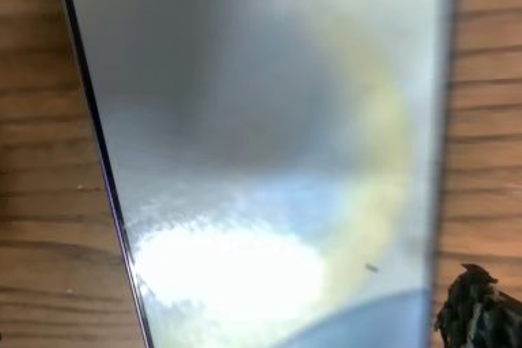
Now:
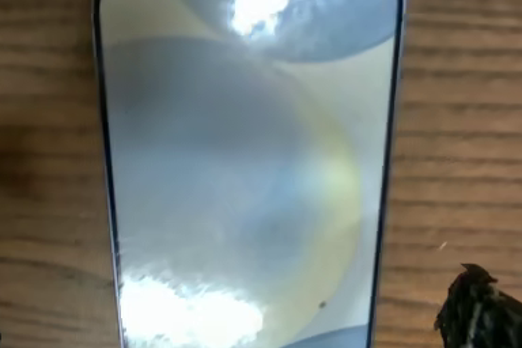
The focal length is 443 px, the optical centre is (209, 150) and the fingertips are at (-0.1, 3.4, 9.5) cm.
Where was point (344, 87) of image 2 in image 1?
out of view
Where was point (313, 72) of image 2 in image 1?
out of view
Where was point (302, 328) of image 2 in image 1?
[347, 295]
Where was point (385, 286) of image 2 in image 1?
[446, 239]
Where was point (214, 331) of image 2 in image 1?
[246, 302]
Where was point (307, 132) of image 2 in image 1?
[339, 62]
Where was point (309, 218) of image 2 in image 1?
[347, 168]
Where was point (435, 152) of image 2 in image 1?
[504, 74]
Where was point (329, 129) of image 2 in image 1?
[366, 55]
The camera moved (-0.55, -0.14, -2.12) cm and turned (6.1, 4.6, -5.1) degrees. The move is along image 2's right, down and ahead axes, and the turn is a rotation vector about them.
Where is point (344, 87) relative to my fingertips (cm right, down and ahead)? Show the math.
Match in image 1: out of view, so can't triangulate
Estimated depth ≈ 11.3 cm
Right of the camera = (x − centre x) × depth ÷ focal length = (344 − 209) × 11.3 ÷ 443 = 3.4 cm
Down from the camera = (y − centre y) × depth ÷ focal length = (87 − 150) × 11.3 ÷ 443 = -1.6 cm
From the fingertips = (right, down, depth) − fingertips = (3.4, -1.6, 11.3) − (-0.1, 3.4, 9.5) = (3.5, -5.0, 1.8) cm
Between the fingers? no
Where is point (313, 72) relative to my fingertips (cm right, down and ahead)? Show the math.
Match in image 1: out of view, so can't triangulate
Estimated depth ≈ 11.1 cm
Right of the camera = (x − centre x) × depth ÷ focal length = (313 − 209) × 11.1 ÷ 443 = 2.6 cm
Down from the camera = (y − centre y) × depth ÷ focal length = (72 − 150) × 11.1 ÷ 443 = -2.0 cm
From the fingertips = (right, down, depth) − fingertips = (2.6, -2.0, 11.1) − (-0.1, 3.4, 9.5) = (2.7, -5.4, 1.6) cm
Between the fingers? no
